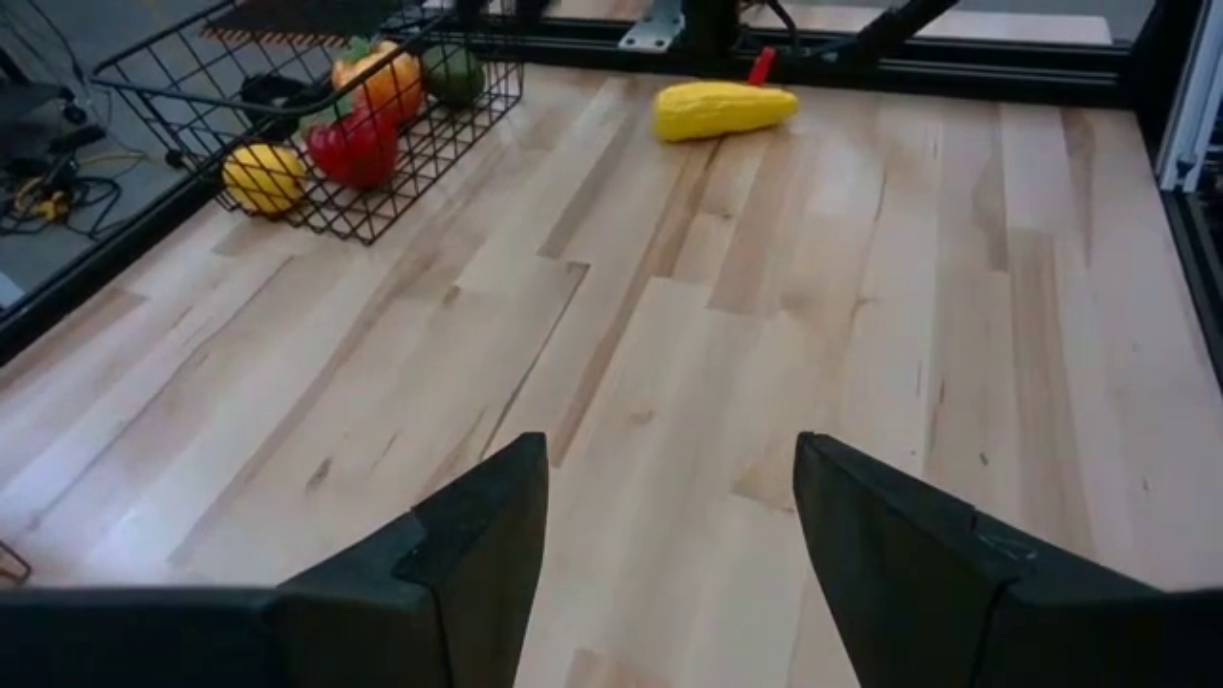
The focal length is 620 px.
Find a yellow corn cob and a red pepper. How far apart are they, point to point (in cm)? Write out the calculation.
Yellow corn cob: pixel (702, 107), depth ≈ 50.3 cm
Red pepper: pixel (350, 144), depth ≈ 48.1 cm
Offset across the image ≈ 28.0 cm
Depth offset = 50.3 - 48.1 = 2.2 cm
Total distance = √(offset across the image² + depth offset²) = √(28.0² + 2.2²) = 28.1 cm
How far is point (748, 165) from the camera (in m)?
0.497
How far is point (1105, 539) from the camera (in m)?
0.279
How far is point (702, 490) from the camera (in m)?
0.315
